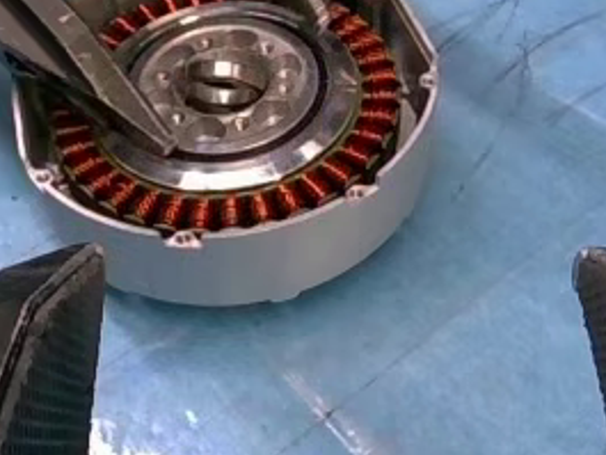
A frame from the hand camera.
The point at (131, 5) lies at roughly 8.5 inches from the camera.
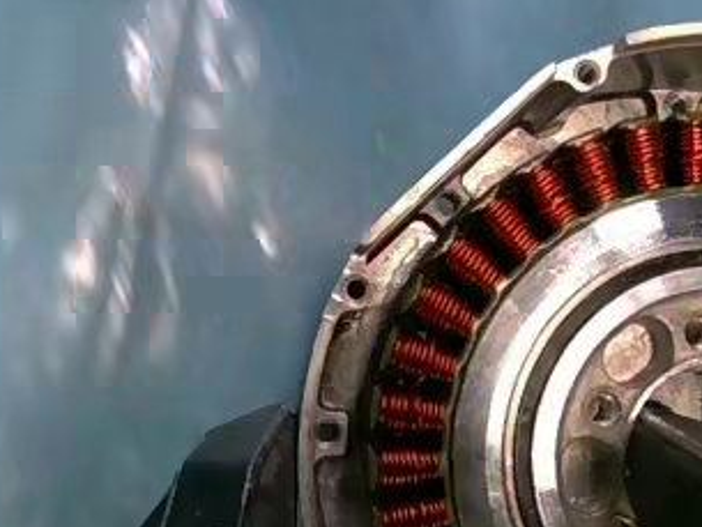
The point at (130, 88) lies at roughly 4.9 inches from the camera.
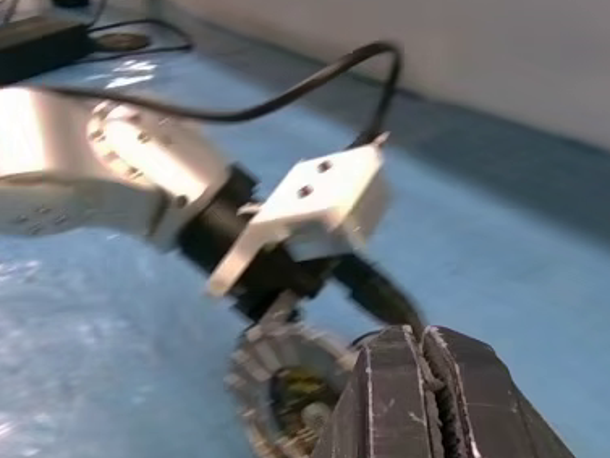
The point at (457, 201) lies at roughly 24.4 inches from the camera.
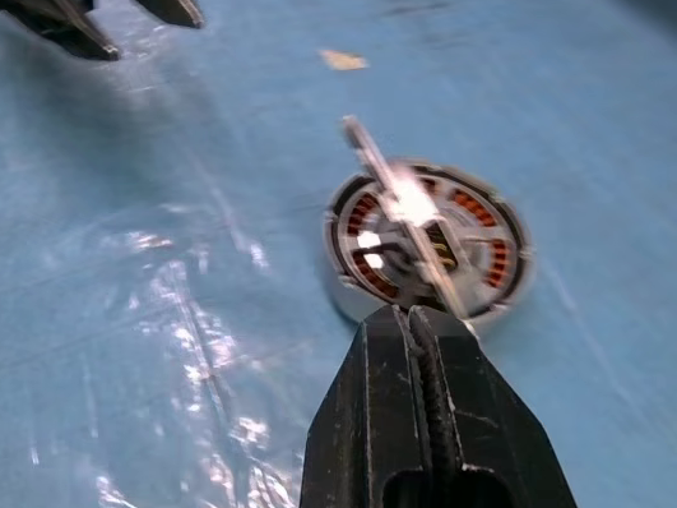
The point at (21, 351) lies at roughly 8.2 inches from the camera.
